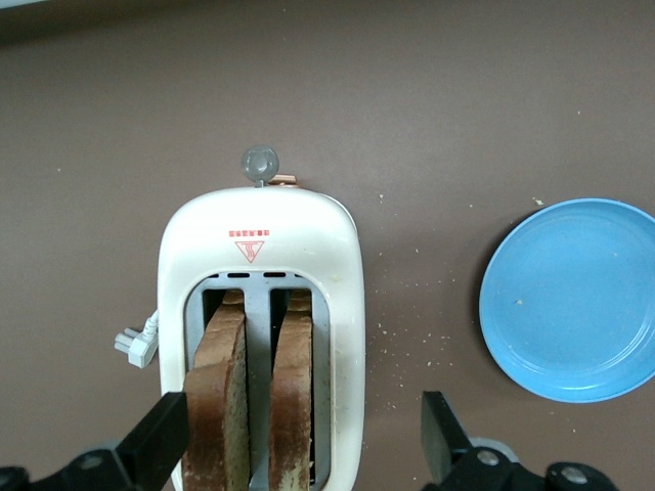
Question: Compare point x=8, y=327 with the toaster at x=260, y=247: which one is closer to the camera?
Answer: toaster at x=260, y=247

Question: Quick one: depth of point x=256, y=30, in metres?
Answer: 0.376

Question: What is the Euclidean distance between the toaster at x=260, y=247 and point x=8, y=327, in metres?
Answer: 0.351

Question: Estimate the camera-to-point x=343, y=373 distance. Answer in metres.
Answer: 0.242

